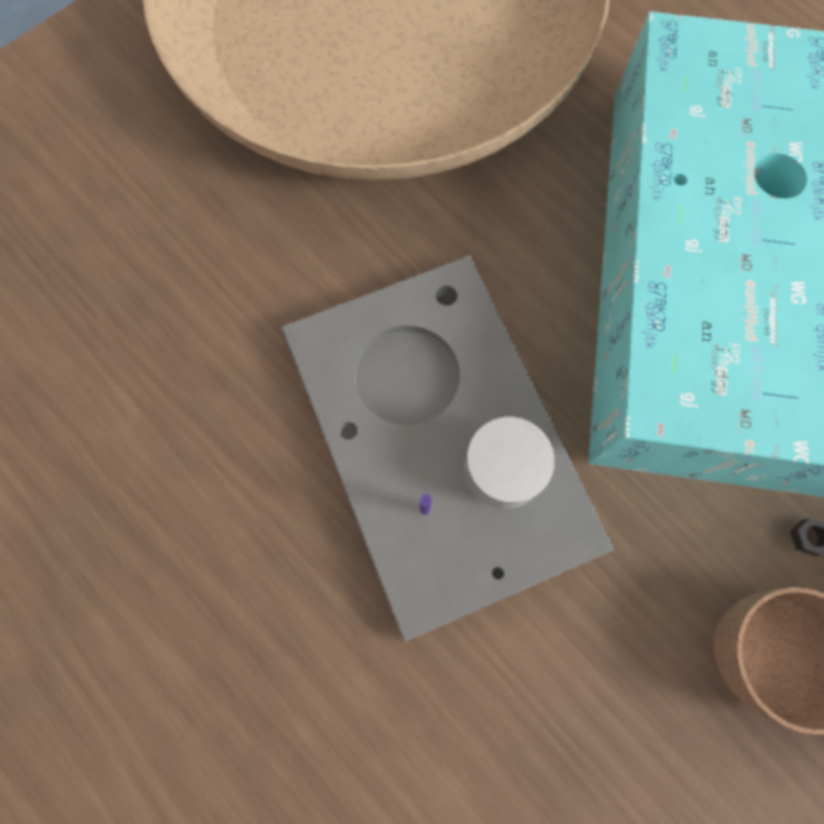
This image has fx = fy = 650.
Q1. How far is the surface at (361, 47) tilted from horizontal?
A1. 0 deg

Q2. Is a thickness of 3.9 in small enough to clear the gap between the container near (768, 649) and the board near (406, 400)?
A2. Nope

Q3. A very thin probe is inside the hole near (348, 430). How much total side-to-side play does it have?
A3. 0.3 in

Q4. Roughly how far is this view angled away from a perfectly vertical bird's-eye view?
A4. 16 deg

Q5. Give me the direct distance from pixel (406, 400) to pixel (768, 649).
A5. 6.6 in

